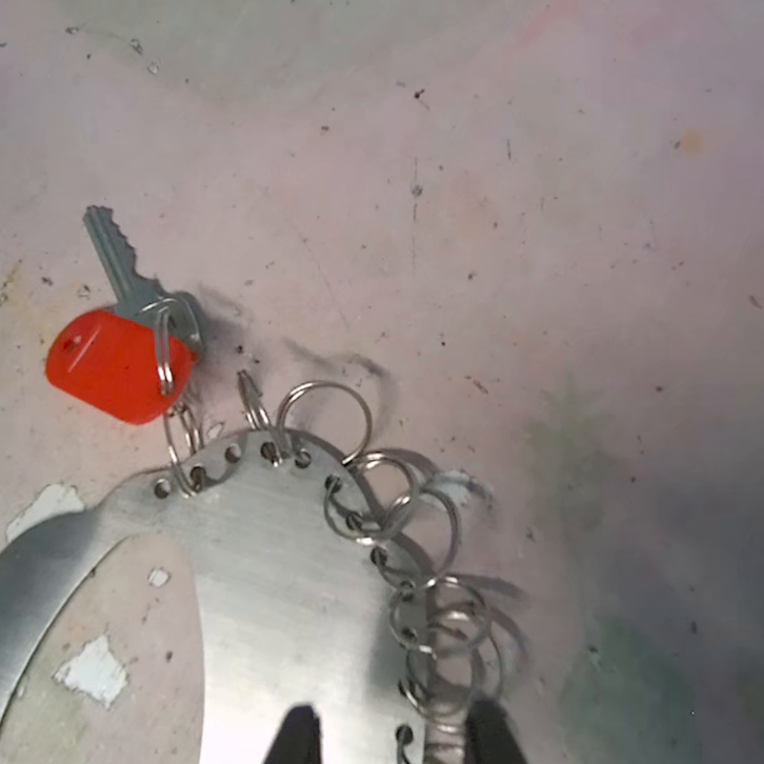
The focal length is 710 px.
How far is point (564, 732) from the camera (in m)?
0.160
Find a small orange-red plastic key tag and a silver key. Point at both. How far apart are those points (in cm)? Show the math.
Small orange-red plastic key tag: at (103, 355), depth ≈ 17.6 cm
Silver key: at (138, 294), depth ≈ 19.3 cm
Offset across the image ≈ 1.5 cm
Depth offset = 19.3 - 17.6 = 1.7 cm
Distance = √(offset across the image² + depth offset²) = √(1.5² + 1.7²) = 2.3 cm
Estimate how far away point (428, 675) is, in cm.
16.5
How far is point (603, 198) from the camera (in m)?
0.187
